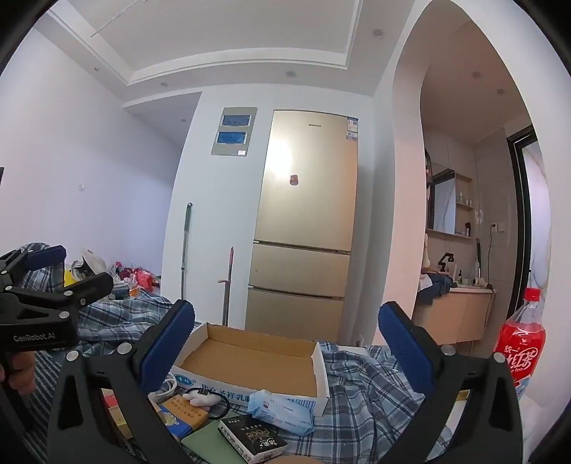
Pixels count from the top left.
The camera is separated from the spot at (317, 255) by 1.13 meters.
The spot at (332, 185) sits 1.14 meters from the camera.
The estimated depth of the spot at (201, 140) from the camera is 1.75 meters.
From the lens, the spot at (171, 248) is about 1.73 meters away.
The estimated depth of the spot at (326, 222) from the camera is 1.13 meters.
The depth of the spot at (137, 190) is 2.65 meters.
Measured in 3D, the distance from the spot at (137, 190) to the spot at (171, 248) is 1.70 meters.
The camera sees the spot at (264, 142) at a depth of 1.71 meters.
